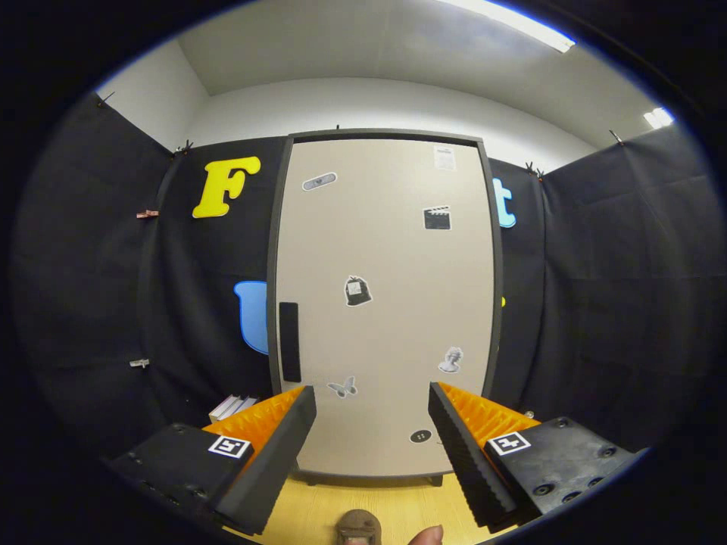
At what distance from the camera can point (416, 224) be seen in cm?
37.4

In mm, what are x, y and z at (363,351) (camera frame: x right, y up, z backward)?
(0, -138, -361)

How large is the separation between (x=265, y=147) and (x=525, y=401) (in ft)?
6.027

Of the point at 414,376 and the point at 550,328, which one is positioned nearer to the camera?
the point at 414,376

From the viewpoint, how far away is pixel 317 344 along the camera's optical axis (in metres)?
0.364

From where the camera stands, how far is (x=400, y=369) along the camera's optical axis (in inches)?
14.06

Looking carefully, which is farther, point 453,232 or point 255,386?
point 255,386

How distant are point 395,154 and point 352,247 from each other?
0.675 ft

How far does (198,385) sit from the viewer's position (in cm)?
78.0

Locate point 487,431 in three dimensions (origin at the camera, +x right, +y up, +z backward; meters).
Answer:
(0.054, -0.080, -0.078)

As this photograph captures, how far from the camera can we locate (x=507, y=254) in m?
0.895

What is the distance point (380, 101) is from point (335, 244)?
1123 millimetres

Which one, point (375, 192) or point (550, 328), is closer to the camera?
point (375, 192)

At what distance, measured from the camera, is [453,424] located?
93 mm

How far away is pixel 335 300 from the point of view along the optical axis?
0.369m

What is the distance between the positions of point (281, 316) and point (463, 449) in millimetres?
336

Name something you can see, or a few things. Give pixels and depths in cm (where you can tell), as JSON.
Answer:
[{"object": "brown shoe", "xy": [359, 527]}, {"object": "stickers", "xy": [357, 291], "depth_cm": 36.9}, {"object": "closed cabinet door", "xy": [385, 303], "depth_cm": 36.6}]

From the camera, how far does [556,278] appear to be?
85.4 cm
